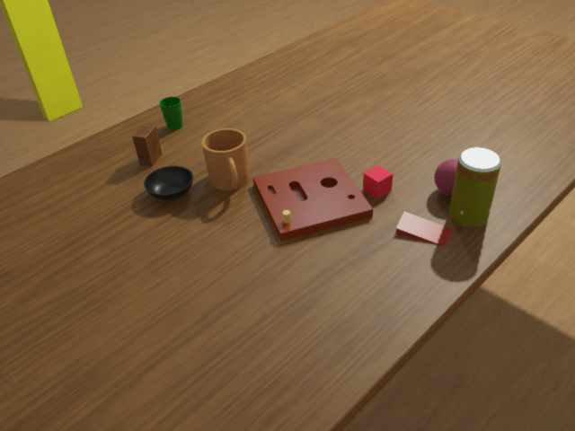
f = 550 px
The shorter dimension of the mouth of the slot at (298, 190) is 2.1 centimeters.
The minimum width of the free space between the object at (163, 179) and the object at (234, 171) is 2.9 centimeters.
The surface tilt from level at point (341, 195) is 0°.
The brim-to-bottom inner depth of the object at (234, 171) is 8.3 centimeters.
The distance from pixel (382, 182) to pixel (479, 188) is 17.8 centimeters.
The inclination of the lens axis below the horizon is 40°.
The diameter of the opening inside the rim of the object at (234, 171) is 7.3 centimeters.
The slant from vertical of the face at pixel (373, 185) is 1°.
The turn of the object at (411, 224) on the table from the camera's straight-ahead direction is 62°.
